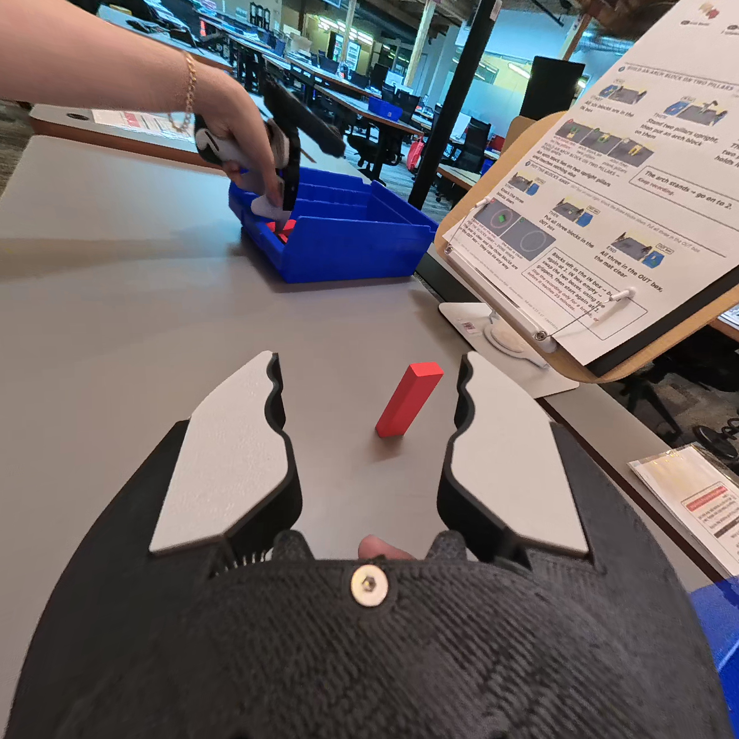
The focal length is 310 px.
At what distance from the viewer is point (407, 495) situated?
10.71 inches

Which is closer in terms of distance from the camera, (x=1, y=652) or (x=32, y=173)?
(x=1, y=652)

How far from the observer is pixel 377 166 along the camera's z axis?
10.629 ft

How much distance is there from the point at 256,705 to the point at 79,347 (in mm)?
346

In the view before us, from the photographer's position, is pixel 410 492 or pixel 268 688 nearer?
pixel 268 688

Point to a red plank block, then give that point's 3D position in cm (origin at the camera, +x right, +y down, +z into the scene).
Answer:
(408, 400), at (3.4, 2.7, 27.1)

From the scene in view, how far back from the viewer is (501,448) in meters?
0.080

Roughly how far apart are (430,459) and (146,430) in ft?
0.813

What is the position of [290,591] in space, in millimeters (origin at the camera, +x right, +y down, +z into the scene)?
(-12, 35, 49)

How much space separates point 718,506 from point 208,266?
732 millimetres

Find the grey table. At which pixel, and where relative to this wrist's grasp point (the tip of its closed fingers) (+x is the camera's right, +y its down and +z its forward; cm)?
(120,320), offset (-25.2, -4.2, 16.8)

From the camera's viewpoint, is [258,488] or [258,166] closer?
[258,488]

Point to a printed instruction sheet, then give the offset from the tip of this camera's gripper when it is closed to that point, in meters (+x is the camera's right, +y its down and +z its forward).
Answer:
(620,192), offset (0.278, -0.189, 0.199)

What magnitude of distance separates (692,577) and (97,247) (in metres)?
0.743

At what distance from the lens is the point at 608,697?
39mm

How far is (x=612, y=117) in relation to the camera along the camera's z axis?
369 mm

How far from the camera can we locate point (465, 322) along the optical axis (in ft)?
1.711

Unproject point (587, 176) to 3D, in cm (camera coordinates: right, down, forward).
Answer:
(26.1, -23.1, 37.1)

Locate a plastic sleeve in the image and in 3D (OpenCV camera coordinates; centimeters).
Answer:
[696, 504], at (40.1, 16.5, 38.0)

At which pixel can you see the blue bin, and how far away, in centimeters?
(343,243), 44.9 centimeters

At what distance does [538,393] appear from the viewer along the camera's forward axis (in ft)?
1.458

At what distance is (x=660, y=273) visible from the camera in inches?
11.96
